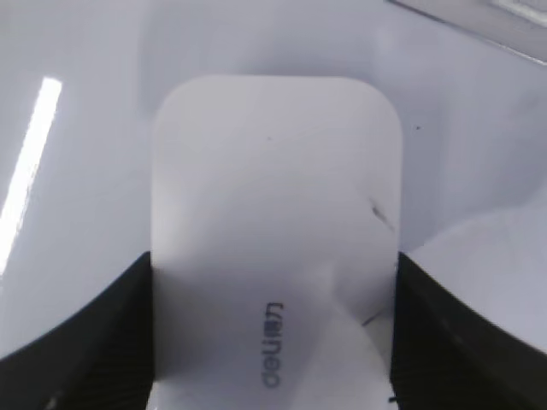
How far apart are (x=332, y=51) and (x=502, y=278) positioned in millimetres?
98

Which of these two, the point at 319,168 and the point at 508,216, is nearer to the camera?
the point at 319,168

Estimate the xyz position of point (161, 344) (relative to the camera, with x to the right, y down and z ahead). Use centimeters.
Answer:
(-2.9, 3.9, 10.7)

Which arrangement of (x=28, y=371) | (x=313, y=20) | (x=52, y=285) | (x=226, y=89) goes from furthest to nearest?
1. (x=52, y=285)
2. (x=313, y=20)
3. (x=226, y=89)
4. (x=28, y=371)

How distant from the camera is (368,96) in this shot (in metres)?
0.10

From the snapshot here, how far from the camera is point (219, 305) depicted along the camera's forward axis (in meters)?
0.10

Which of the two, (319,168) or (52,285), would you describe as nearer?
(319,168)

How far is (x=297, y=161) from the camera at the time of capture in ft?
0.34

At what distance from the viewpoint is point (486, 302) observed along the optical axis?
150 mm

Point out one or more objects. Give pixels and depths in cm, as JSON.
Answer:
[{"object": "eraser", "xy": [274, 213], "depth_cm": 10.3}]

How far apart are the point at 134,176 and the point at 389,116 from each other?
3.52 inches

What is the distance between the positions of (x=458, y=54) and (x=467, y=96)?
0.044 feet

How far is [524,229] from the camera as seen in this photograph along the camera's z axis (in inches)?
5.68

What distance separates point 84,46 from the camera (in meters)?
0.14

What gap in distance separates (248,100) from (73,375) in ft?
0.22

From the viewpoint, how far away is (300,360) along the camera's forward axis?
4.15 inches

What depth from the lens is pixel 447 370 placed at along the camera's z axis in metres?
0.08

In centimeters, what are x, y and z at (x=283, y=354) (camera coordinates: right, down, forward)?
(0.2, 4.1, 10.5)
